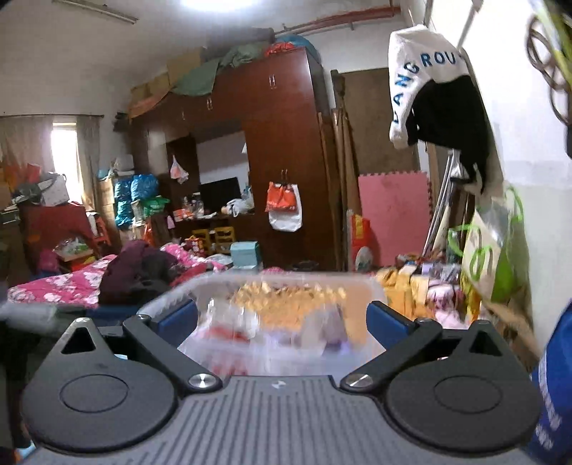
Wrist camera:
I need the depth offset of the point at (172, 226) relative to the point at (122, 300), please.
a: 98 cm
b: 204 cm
b

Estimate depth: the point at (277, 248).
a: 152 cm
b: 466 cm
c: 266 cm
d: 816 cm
c

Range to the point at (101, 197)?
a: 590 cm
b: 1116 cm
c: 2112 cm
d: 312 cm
d

